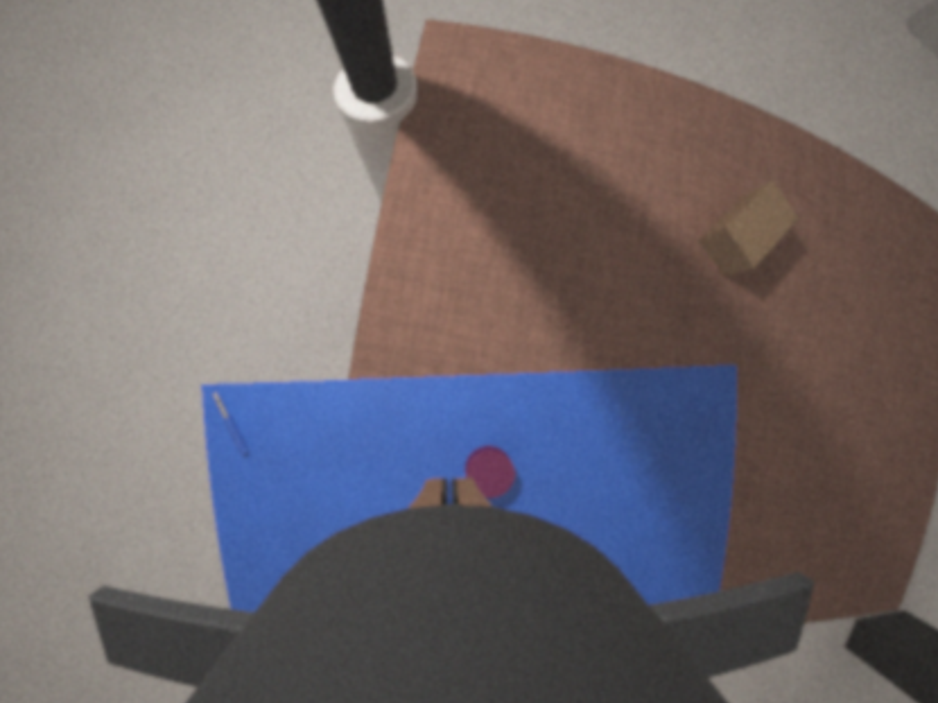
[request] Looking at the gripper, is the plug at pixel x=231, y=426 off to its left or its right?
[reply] left
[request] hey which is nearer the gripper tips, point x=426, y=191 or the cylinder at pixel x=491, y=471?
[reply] the cylinder at pixel x=491, y=471
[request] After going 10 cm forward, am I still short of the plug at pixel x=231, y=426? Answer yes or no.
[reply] yes
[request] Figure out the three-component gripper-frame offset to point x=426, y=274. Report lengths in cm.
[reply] 2.2 cm to the left, then 13.3 cm up, then 31.2 cm forward
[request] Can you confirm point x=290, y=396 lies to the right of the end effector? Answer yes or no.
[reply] no
